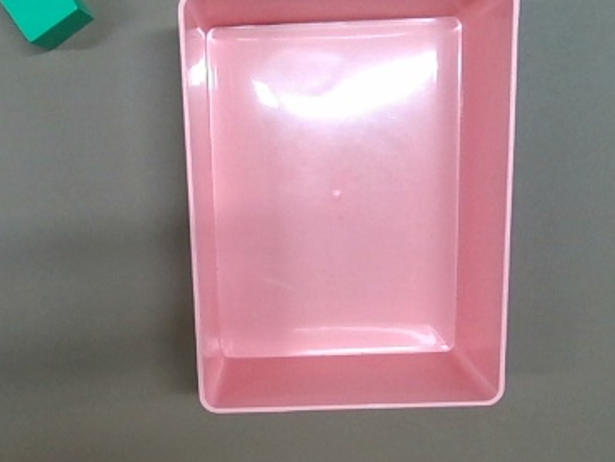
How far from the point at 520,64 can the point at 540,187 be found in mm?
108

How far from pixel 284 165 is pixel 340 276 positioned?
4.43 inches

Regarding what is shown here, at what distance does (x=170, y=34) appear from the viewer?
55.3 centimetres

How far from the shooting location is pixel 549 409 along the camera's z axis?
24.71 inches

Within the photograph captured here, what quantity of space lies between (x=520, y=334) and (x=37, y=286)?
0.452 meters

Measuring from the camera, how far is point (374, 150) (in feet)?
1.894

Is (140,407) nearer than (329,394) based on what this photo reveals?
No

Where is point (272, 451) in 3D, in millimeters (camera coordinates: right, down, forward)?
(-34, 215, 619)

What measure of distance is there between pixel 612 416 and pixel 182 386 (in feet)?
1.348

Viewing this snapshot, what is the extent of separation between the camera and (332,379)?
0.554 m

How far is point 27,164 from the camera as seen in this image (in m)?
0.561

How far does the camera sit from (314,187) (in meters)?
0.580

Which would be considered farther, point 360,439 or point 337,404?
point 360,439

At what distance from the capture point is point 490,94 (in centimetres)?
51.6

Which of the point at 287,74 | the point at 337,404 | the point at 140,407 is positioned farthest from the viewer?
the point at 140,407

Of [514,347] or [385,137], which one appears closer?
[385,137]

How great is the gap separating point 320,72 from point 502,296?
238 mm

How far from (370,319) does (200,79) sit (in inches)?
10.35

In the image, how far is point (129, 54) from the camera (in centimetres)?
55.3

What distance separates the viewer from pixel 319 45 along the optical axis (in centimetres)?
56.0

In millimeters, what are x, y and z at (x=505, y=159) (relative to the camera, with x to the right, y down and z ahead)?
(144, -52, 491)

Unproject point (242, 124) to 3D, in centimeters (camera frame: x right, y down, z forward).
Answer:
(-5.8, -9.3, 56.7)

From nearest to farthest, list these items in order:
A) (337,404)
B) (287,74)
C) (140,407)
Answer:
1. (337,404)
2. (287,74)
3. (140,407)
